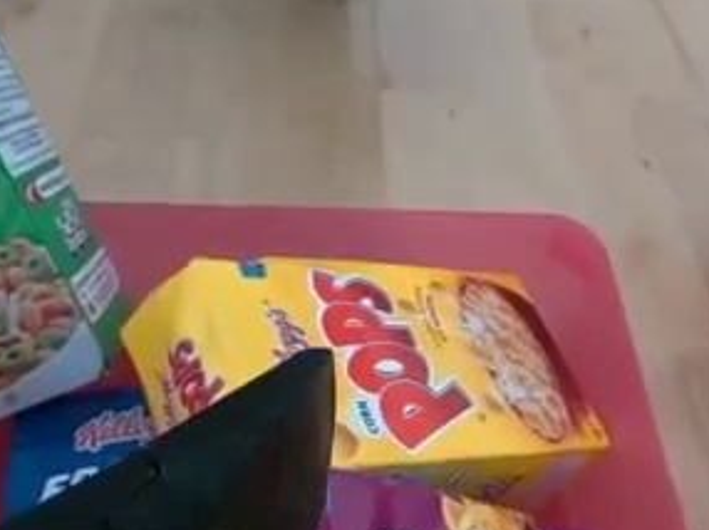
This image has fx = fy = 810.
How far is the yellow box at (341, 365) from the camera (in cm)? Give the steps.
Physical size ≈ 13.8 cm
Endpoints: (122, 334), (581, 399)
Size in pixels = √((581 - 122)² + (399 - 334)²) = 464 px
Distance = focal length × physical size / size in pixels = 810 × 13.8 / 464 = 24.1 cm
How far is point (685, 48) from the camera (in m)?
0.481
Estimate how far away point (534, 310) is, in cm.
27.7
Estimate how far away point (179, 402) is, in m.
0.200
